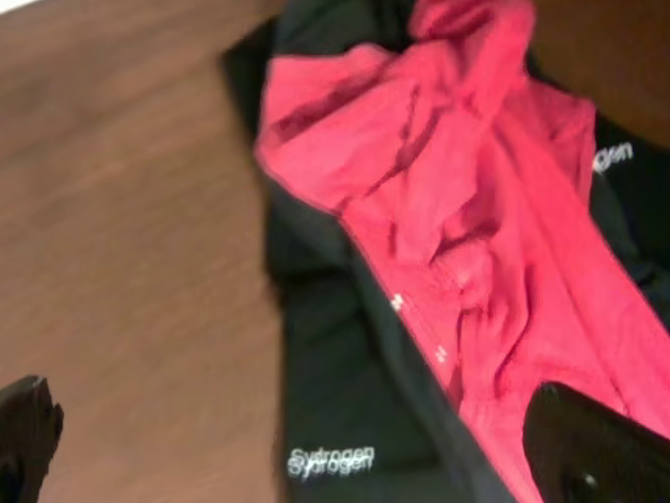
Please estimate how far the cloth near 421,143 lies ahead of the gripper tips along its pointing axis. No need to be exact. 21 centimetres
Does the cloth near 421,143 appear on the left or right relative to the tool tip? right
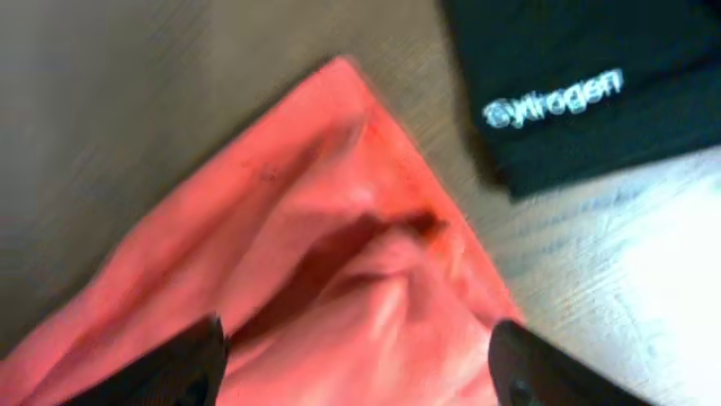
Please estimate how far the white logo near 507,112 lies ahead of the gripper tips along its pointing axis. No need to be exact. 7 centimetres
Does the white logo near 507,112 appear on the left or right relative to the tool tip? right
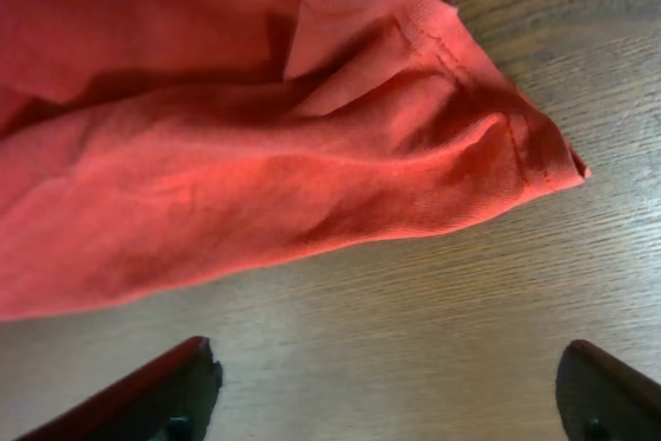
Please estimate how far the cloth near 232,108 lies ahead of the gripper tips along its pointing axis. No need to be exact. 8 centimetres
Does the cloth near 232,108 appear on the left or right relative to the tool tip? left
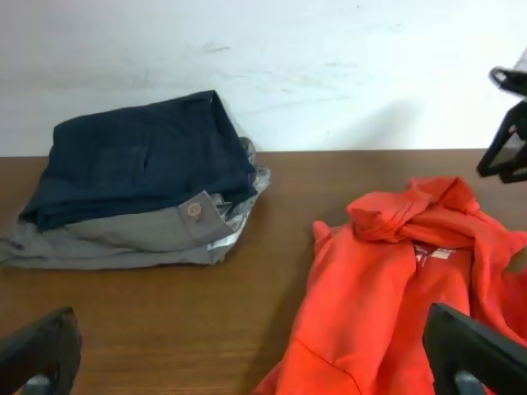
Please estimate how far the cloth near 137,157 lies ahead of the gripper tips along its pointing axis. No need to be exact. 35 centimetres
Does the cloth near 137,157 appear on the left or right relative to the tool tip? left
